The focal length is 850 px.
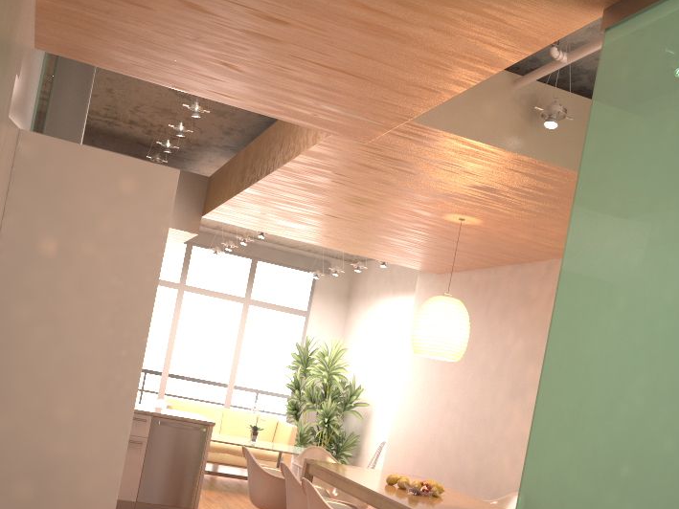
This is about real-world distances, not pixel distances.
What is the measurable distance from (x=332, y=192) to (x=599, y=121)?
152 inches

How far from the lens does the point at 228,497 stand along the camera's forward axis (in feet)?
29.2

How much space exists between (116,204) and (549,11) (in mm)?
2104

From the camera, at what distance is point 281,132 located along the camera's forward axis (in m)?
5.97

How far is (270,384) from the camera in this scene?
1291cm

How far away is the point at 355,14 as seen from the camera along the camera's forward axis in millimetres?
2876

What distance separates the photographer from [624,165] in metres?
2.29

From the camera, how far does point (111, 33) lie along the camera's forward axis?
3428 mm

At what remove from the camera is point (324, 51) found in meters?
3.22

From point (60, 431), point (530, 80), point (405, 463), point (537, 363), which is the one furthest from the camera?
point (405, 463)

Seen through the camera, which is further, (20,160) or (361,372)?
(361,372)

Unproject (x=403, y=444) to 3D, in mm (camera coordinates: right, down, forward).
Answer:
(687, 2019, 8872)

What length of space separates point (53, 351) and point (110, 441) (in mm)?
485

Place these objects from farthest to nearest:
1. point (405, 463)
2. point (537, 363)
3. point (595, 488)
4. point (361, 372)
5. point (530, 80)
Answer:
point (361, 372) > point (405, 463) > point (537, 363) > point (530, 80) > point (595, 488)

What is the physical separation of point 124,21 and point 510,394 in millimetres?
5004

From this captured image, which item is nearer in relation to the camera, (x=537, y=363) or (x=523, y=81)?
(x=523, y=81)

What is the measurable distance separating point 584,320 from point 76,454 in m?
2.45

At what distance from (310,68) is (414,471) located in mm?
5943

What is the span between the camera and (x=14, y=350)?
3.66 meters

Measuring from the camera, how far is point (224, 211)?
25.5ft

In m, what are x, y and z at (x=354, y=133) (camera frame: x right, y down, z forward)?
(0.07, -0.57, 4.13)

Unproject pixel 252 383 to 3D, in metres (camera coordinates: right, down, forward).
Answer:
(-1.34, 1.97, 12.80)
